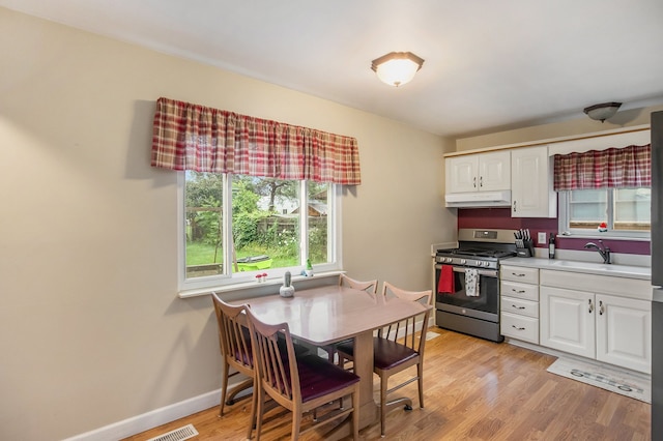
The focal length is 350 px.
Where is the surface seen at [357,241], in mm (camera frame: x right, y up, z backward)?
(272, -219, -3584)

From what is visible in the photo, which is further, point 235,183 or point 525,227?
point 525,227

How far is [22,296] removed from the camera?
190 cm

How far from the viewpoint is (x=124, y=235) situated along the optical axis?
2.21m

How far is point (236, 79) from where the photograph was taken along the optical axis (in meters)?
2.69

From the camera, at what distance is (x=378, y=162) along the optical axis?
12.5 feet

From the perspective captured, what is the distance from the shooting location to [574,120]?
377cm

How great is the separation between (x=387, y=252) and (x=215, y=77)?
2.45 meters

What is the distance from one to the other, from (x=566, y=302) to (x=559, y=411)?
120cm

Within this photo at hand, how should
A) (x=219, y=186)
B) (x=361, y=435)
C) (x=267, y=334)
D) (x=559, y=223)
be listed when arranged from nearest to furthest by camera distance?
(x=267, y=334) → (x=361, y=435) → (x=219, y=186) → (x=559, y=223)

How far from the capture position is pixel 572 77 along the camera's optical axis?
9.00 ft

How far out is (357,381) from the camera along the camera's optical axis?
6.64 ft

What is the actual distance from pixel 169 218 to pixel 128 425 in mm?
1334

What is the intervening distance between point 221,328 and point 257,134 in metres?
1.47

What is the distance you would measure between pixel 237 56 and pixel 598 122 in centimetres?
360

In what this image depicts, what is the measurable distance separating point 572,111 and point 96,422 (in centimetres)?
481

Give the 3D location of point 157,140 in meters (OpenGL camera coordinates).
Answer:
(-1.13, 0.52, -2.27)

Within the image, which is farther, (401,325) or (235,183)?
(401,325)

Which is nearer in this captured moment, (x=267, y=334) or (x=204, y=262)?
(x=267, y=334)

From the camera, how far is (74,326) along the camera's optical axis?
2.04 meters

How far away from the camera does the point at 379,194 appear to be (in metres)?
3.81

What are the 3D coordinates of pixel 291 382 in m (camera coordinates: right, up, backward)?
(-0.21, -0.87, -1.87)

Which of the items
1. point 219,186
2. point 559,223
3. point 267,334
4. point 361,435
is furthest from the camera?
point 559,223
